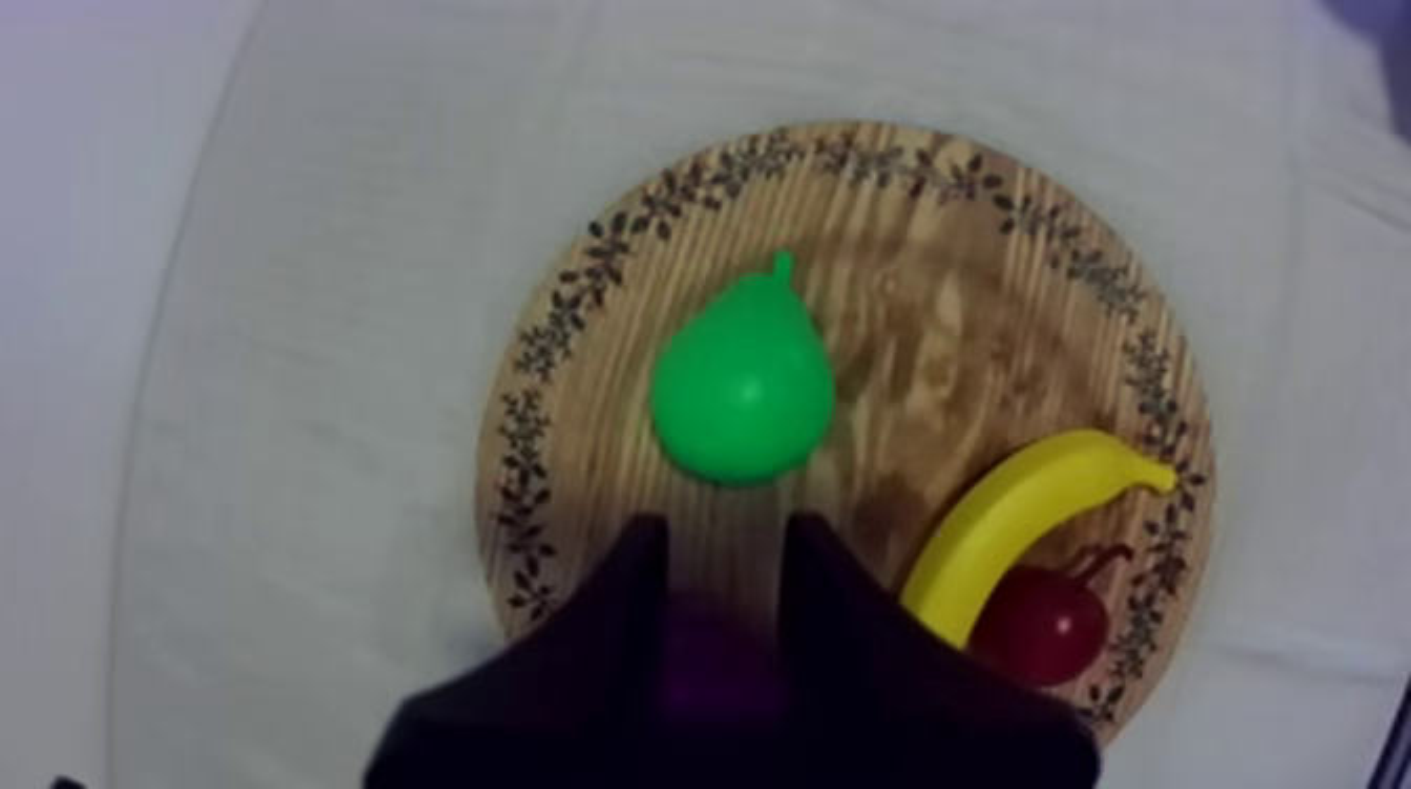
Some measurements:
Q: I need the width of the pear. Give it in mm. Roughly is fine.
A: Best guess: 69 mm.
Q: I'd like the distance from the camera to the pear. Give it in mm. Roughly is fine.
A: That's 290 mm.
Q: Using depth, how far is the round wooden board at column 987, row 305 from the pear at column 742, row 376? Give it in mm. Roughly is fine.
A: The distance is about 125 mm.
